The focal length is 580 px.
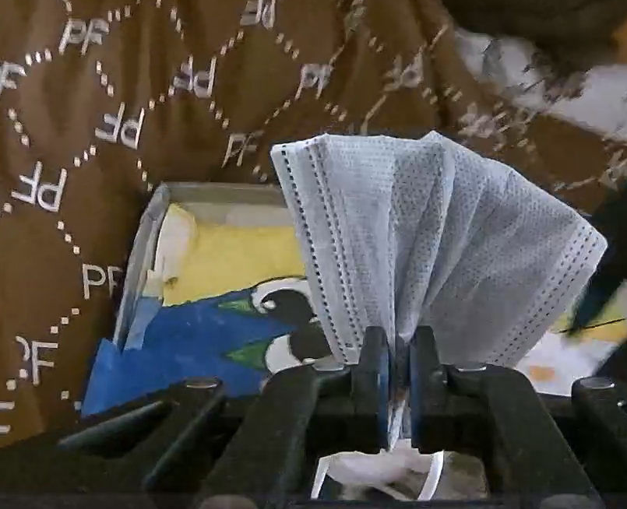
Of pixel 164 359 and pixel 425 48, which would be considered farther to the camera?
pixel 425 48

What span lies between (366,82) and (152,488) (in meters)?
0.43

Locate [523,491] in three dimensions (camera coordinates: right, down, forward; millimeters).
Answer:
(24, 29, 63)

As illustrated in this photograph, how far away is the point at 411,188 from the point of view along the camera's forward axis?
0.14 meters

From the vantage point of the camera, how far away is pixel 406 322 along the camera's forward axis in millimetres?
137

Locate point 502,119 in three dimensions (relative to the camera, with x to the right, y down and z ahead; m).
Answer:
(0.165, -0.118, 0.484)

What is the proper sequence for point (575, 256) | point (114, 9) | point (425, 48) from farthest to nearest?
point (425, 48) → point (114, 9) → point (575, 256)

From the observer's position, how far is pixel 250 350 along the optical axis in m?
0.36

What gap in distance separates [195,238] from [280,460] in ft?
1.14

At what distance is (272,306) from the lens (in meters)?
0.38

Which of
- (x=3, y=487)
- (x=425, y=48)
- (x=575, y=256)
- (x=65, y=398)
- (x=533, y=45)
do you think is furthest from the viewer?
(x=533, y=45)

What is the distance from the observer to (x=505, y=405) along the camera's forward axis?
88 millimetres

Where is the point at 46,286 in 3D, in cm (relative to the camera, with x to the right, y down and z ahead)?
(-15.8, 2.1, 31.8)

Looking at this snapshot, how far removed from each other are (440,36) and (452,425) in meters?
0.44

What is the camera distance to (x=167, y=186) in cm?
39.7

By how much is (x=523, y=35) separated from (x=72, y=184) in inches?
21.43

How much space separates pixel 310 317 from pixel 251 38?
212 mm

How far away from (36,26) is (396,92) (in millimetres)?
288

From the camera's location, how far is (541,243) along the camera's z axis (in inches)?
5.49

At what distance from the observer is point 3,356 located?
0.849 ft

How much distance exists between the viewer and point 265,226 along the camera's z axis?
42.5cm

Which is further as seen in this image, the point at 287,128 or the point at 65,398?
the point at 287,128

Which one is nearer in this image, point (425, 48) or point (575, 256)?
point (575, 256)
